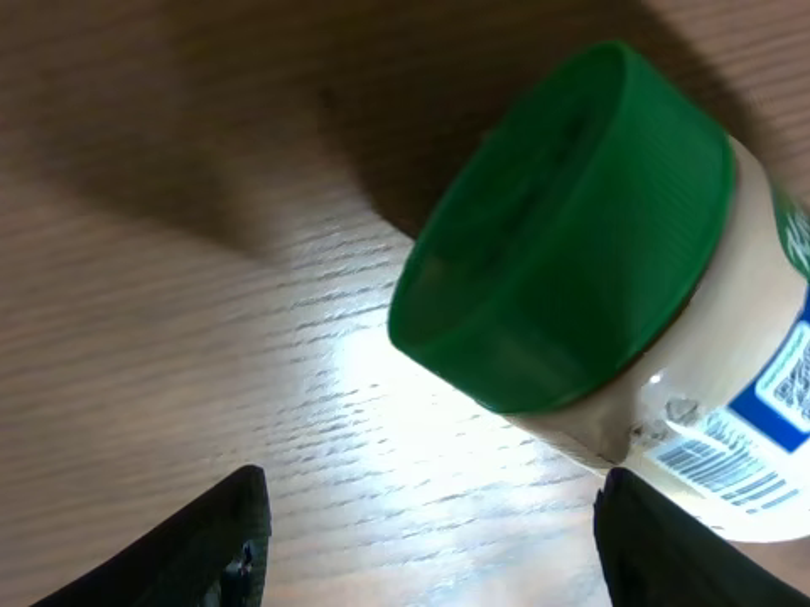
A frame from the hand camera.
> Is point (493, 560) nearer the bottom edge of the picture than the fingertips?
Yes.
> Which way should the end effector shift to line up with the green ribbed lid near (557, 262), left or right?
I'd say right.
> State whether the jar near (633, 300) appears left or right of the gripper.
I'm going with right.
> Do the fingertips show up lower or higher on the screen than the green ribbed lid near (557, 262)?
The fingertips are lower in the picture.
